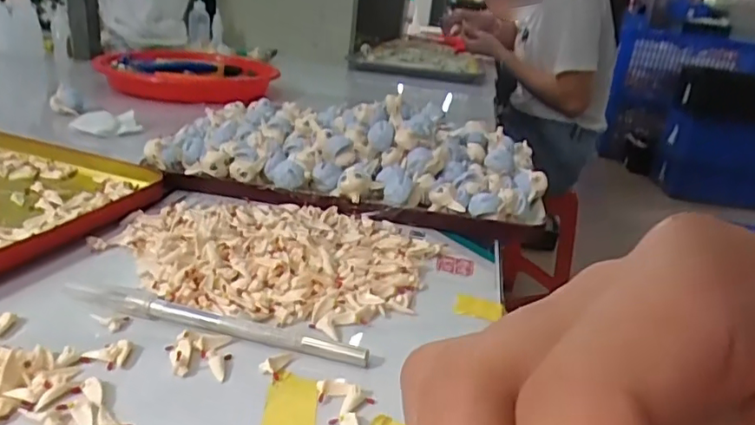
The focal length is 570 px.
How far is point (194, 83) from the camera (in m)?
0.749
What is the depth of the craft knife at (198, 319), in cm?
26.0
